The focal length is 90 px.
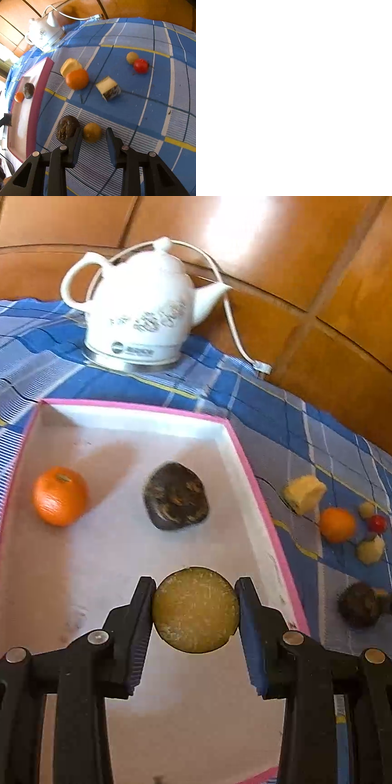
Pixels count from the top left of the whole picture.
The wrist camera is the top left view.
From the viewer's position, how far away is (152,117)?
112mm

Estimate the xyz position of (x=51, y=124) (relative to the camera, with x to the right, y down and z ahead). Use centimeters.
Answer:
(-9.2, 5.2, 16.2)

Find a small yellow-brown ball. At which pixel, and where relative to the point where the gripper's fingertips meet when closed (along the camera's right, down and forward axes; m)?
[92,132], offset (-0.002, -0.003, -0.015)

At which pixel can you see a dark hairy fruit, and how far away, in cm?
(67, 128), 11.3 cm

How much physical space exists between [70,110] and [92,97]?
0.155 ft

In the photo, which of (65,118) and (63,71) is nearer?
(65,118)

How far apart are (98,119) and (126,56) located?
12.3cm

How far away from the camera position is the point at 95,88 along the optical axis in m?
0.163

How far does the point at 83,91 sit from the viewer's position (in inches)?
6.70

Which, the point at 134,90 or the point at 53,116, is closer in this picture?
the point at 134,90

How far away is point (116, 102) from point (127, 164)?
0.317 ft

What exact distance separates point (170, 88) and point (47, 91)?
0.242 metres

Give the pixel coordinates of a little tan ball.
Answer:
[132,57]

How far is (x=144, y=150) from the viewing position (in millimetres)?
96

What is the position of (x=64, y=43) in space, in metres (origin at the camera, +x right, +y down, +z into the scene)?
(-0.120, -0.205, 0.283)

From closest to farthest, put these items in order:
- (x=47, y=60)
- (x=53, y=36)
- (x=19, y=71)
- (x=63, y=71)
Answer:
1. (x=63, y=71)
2. (x=47, y=60)
3. (x=53, y=36)
4. (x=19, y=71)

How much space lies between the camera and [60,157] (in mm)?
57

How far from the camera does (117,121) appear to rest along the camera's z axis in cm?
12.8

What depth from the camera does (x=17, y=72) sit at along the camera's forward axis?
51.6cm

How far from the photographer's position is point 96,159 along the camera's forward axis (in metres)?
0.112

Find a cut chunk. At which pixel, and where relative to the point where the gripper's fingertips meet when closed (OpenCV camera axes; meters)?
(108, 88), offset (0.019, -0.059, -0.004)

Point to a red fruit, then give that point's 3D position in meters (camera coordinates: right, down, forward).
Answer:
(140, 65), at (0.069, -0.052, 0.132)
